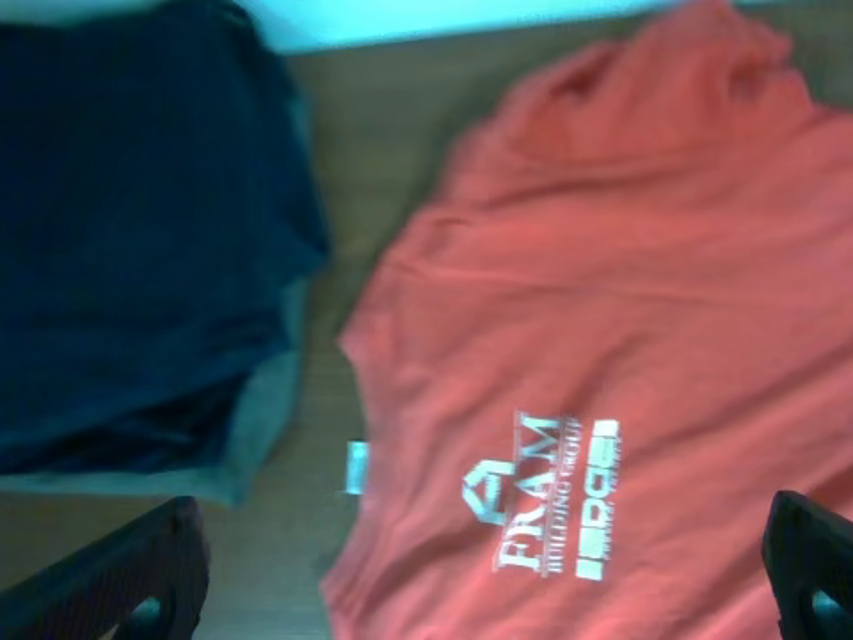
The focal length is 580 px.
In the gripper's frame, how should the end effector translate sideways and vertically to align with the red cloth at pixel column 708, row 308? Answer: 5.3 in to the right, then 3.0 in down
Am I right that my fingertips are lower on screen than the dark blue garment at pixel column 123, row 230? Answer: yes
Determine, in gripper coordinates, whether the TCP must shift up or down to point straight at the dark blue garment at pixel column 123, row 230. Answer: down
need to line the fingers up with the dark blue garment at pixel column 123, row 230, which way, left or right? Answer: left
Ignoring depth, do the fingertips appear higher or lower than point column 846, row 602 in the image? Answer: higher
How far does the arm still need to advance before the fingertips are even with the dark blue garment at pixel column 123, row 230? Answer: ~10.7 in
